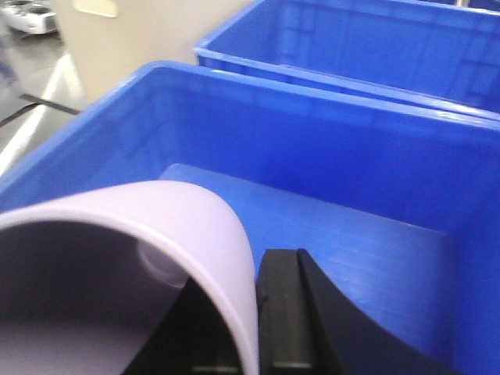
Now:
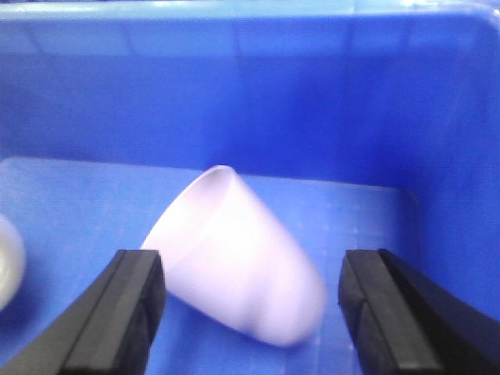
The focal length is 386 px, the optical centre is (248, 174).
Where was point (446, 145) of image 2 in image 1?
[483, 204]
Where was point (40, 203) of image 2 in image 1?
hidden
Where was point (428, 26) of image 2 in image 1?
[482, 133]
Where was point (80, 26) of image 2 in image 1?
[284, 95]
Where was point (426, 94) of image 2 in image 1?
[475, 171]
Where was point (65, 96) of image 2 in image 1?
[246, 131]
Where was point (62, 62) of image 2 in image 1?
[259, 111]
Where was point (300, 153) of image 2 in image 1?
[384, 196]
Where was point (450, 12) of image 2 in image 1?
[495, 128]
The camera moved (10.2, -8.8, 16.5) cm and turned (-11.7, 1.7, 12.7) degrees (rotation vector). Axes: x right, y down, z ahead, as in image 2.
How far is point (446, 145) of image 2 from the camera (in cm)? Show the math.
In image 1: (483, 204)
Lens distortion: small
With the camera's turn undone = (483, 204) rotated by (11.7, -1.7, -12.7) degrees = (464, 74)
Parallax in y = 74 - 145 = -71 px
Pixels from centre = 74 - 174 = -100 px
Depth = (focal length * move down - pixels from centre * move ahead) / parallax = (386 * (-8.8) - (-100) * 16.5) / (-71) = (-3396.8 - (-1650)) / (-71) = -1746.8 / (-71) = 24.6 cm
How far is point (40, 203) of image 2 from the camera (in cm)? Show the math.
In image 1: hidden, so can't triangulate
Depth by eye ~ 36.1 cm
